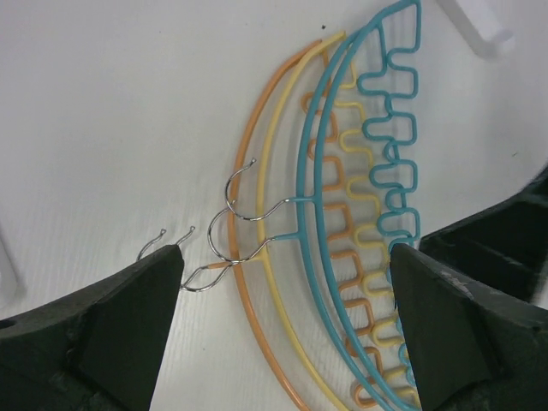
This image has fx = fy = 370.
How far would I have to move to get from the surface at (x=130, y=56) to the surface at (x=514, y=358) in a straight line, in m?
0.384 m
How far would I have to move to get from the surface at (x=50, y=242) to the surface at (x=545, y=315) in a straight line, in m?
0.361 m
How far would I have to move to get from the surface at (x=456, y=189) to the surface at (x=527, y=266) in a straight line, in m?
0.188 m
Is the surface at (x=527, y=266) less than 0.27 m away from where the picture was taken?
Yes
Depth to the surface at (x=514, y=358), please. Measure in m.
0.066 m
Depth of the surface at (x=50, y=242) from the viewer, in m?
0.332 m
